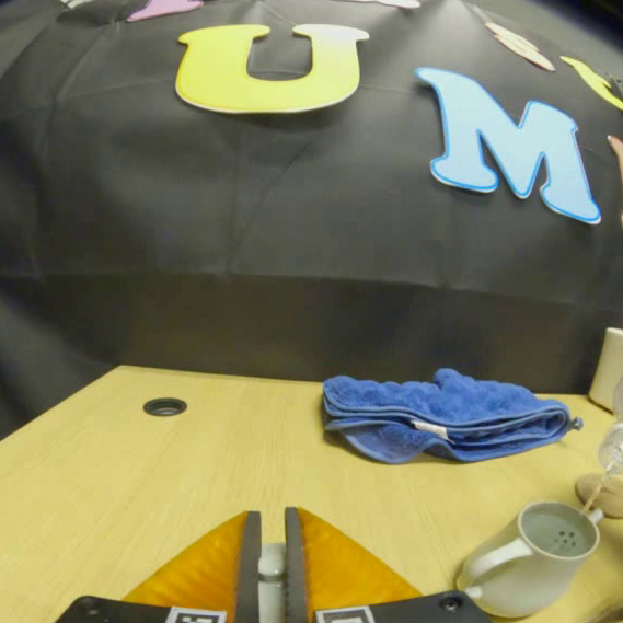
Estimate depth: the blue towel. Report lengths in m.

About 0.382 m.

